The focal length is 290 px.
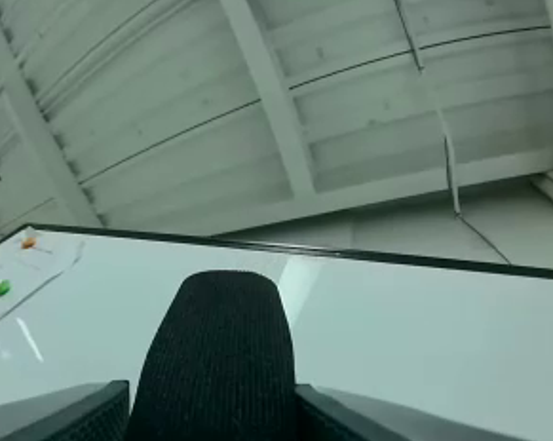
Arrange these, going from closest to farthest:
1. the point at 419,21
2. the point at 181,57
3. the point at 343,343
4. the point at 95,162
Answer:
the point at 343,343 < the point at 419,21 < the point at 181,57 < the point at 95,162

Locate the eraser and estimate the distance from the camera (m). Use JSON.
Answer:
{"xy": [211, 396], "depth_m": 0.090}

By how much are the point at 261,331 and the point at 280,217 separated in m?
1.379

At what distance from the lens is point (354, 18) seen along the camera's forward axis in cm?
119.1

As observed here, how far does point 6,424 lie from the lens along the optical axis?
43mm

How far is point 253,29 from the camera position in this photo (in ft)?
3.625

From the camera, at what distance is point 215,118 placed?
1506 mm

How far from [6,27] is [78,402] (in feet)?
9.058

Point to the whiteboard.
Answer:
[515, 339]

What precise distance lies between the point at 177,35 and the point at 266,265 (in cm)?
149.6

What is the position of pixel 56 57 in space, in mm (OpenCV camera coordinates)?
(-1414, -1149, 1435)

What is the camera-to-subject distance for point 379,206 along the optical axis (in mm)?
1571

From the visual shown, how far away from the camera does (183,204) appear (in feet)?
5.920

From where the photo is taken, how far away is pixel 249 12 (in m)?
1.073

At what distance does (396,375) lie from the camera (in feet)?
0.703

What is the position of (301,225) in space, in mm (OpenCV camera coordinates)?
(138, 26, 1619)

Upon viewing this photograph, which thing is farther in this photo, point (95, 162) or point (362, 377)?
point (95, 162)

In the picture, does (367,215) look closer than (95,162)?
Yes

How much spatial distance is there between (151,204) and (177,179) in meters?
0.314
